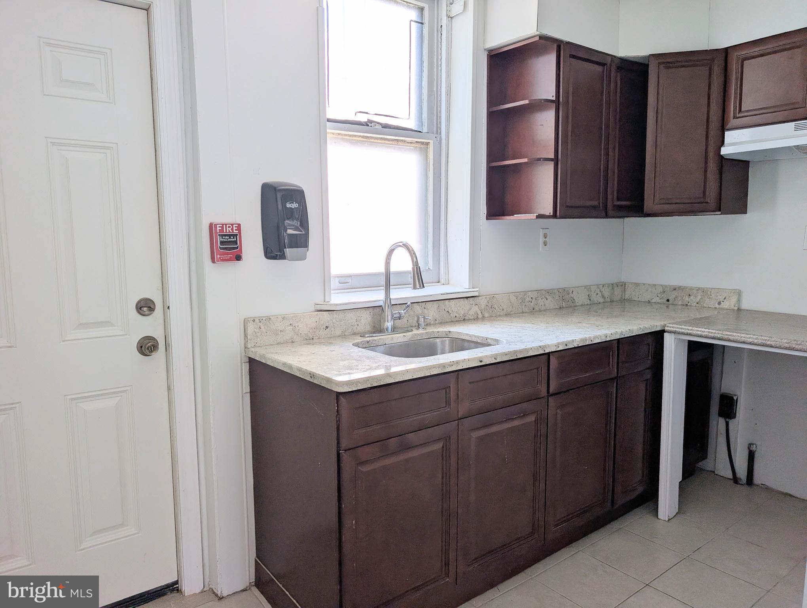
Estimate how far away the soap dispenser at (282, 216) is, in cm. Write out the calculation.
Edges: (282, 181), (286, 260)
True size ~ 28.3 cm
Size in the image = sqrt((286 - 282)**2 + (260 - 181)**2) = 79 px
Focal length ~ 560 px
Distance from the camera = focal length * true size / size in the image = 560 * 28.3 / 79 = 200.6 cm
